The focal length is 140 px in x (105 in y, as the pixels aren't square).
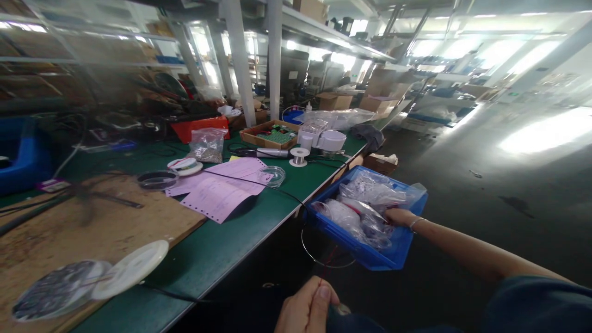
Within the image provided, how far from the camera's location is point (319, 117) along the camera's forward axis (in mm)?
666

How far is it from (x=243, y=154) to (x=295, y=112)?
1.669ft

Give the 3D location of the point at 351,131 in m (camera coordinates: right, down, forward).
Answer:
(0.264, -0.212, 0.694)

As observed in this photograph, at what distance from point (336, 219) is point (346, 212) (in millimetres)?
46

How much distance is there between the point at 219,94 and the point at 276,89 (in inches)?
12.12

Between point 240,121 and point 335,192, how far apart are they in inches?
22.67

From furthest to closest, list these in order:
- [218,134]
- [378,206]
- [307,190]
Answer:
[378,206] → [218,134] → [307,190]

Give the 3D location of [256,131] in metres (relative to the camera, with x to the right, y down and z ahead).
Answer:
(-0.164, -0.182, 0.583)

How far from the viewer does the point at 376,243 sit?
40.1 centimetres

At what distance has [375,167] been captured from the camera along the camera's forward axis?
61.11 inches

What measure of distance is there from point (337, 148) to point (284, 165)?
184 millimetres

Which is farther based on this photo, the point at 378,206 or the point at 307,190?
the point at 378,206

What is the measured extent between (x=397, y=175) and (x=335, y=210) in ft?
6.204

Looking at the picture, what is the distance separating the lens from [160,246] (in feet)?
0.658

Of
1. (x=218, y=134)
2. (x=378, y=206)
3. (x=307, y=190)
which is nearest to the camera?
(x=307, y=190)

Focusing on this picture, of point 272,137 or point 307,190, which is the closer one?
point 307,190

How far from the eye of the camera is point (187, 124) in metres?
0.471

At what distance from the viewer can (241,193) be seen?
28.7 cm

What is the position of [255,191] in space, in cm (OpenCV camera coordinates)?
(-10.1, 8.5, 35.1)

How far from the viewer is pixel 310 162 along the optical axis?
472mm

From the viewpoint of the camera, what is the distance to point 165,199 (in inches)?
11.88

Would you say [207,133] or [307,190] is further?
[207,133]

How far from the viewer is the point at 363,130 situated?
645 millimetres
